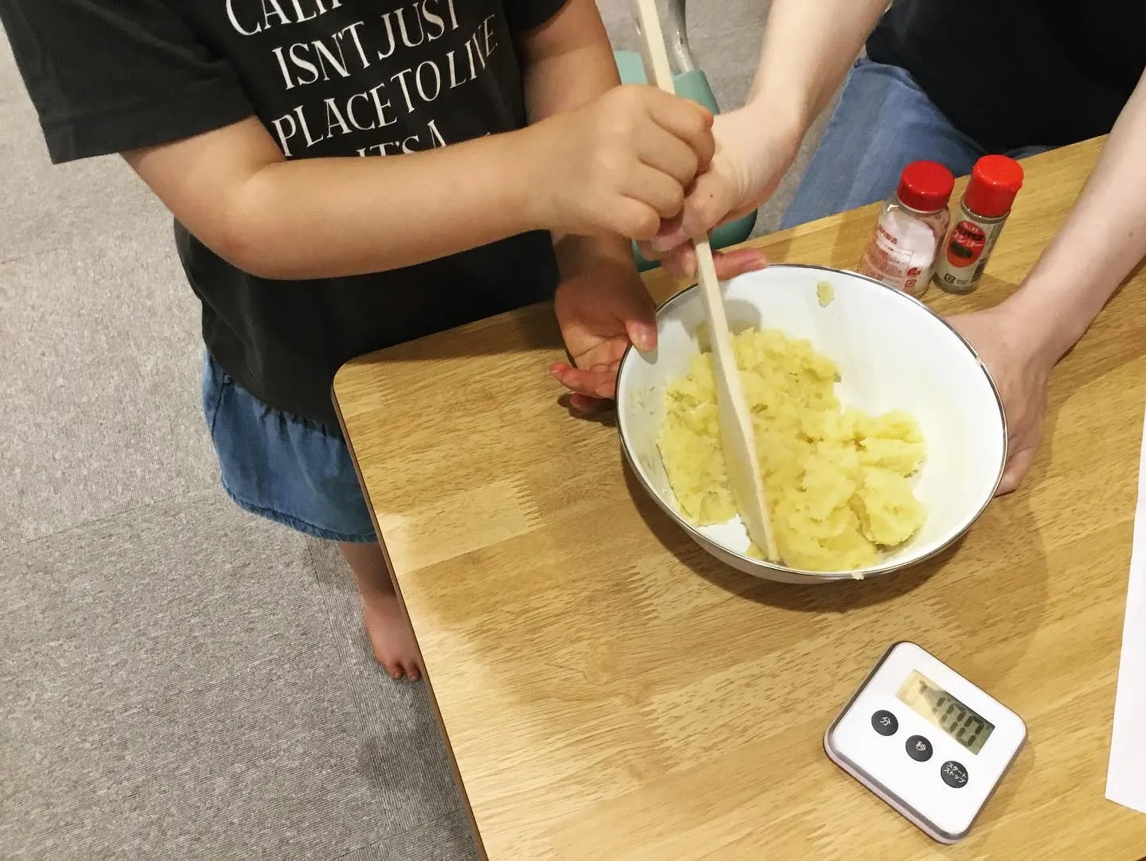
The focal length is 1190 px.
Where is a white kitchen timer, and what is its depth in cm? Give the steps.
Pixel: (925, 741)
Edges: (861, 686), (989, 796)
Size in pixels = √((989 - 861)² + (796 - 686)²) = 169 px
Actual size ≈ 7.6 cm
Distance from the camera = focal length × actual size / size in pixels = 1190 × 7.6 / 169 = 53.5 cm
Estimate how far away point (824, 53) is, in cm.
72.0
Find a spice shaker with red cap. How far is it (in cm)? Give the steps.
Pixel: (978, 223)
Edges: (949, 291), (1005, 156)
Size in pixels = √((1005 - 949)² + (291 - 156)²) = 146 px
Actual size ≈ 8.2 cm
Distance from the camera = focal length × actual size / size in pixels = 1190 × 8.2 / 146 = 66.8 cm
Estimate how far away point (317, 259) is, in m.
0.601
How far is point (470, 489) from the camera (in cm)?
60.6
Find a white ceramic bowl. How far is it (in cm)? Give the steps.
Pixel: (871, 382)
Edges: (624, 358), (1005, 430)
Size in pixels = √((1005 - 624)² + (430 - 358)²) = 388 px
Actual size ≈ 20.4 cm
Distance from the camera = focal length × actual size / size in pixels = 1190 × 20.4 / 388 = 62.6 cm
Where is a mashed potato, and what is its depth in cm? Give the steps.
Pixel: (797, 455)
Edges: (674, 382), (919, 527)
Size in pixels = √((919 - 674)² + (527 - 382)²) = 285 px
Actual size ≈ 14.7 cm
Distance from the camera = focal length × actual size / size in pixels = 1190 × 14.7 / 285 = 61.4 cm
